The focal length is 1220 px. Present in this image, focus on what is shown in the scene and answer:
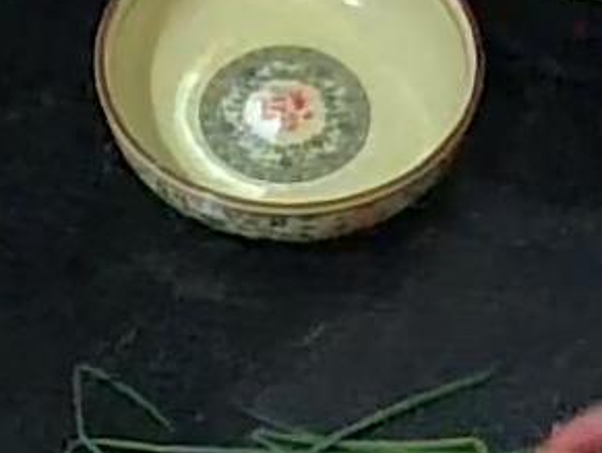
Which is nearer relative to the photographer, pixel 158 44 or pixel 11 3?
pixel 158 44

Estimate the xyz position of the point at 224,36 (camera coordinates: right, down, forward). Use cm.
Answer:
(-3.8, -9.2, 60.3)

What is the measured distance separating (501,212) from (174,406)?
19.6cm

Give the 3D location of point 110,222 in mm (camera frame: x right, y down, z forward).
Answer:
(-93, -2, 591)

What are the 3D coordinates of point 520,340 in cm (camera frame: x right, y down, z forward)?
(10.1, 5.3, 56.2)

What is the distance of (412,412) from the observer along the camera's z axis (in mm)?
533

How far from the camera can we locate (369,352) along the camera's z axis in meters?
0.553

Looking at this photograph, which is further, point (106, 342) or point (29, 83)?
point (29, 83)

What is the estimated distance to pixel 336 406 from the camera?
0.535m

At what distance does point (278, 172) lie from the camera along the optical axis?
59.1 centimetres

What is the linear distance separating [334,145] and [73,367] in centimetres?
16.6

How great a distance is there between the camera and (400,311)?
1.867 ft

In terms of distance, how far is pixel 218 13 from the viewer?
600 millimetres

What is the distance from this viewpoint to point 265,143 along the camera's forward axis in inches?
23.58

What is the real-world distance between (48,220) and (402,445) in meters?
0.207

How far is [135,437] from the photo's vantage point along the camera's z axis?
527mm

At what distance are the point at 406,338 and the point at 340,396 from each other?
45mm

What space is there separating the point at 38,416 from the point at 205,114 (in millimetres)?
173

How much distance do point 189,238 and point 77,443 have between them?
0.116 meters

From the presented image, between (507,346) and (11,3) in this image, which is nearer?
(507,346)

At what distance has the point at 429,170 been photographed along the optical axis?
0.556 metres
